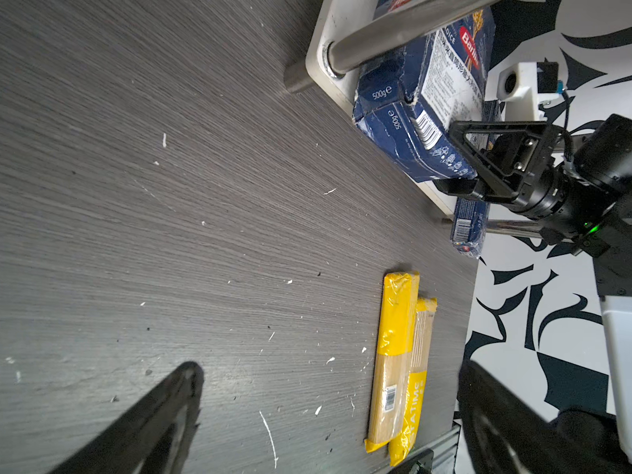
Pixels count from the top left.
Follow the gripper's pointing line: does it get within 2 inches of the wide blue Barilla pack near <414, 123>? Answer: Nope
In order to align with the slim blue Barilla box near <469, 230>, should the arm translate left or right? Tell me briefly. Answer: Right, no doubt.
How far into the scene is the slim blue Barilla box near <469, 230>, counting from the camera? Tell me briefly. Answer: It's 17.7 inches away.
How far should the end effector advance along its axis to be level with the wide blue Barilla pack near <414, 123>? Tell me briefly. Answer: Roughly 6.4 inches.
